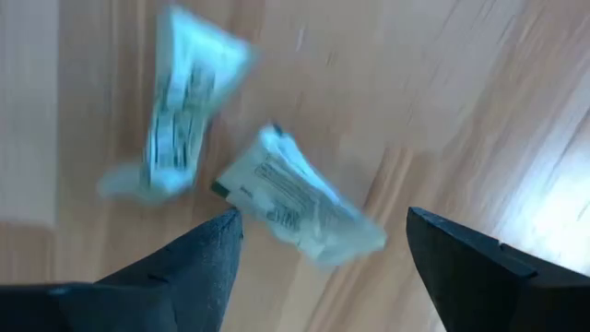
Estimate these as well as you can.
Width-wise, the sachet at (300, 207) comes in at 2.8 cm.
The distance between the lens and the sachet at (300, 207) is 10.6 cm.
